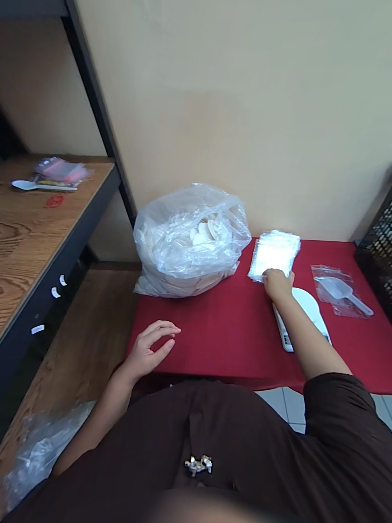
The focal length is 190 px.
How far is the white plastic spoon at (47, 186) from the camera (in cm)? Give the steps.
Edge pixels: (10, 182), (75, 190)
Real size across the line of sight ≈ 15.2 cm
Size in pixels = sqrt((75 - 10)^2 + (190 - 182)^2) = 65 px
Depth = focal length * real size / size in pixels = 190 * 15.2 / 65 = 44.4 cm
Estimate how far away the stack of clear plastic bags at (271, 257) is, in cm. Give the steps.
Edge pixels: (275, 229), (262, 282)
Real size across the line of sight ≈ 19.2 cm
Size in pixels = sqrt((275 - 262)^2 + (282 - 229)^2) = 55 px
Depth = focal length * real size / size in pixels = 190 * 19.2 / 55 = 66.3 cm
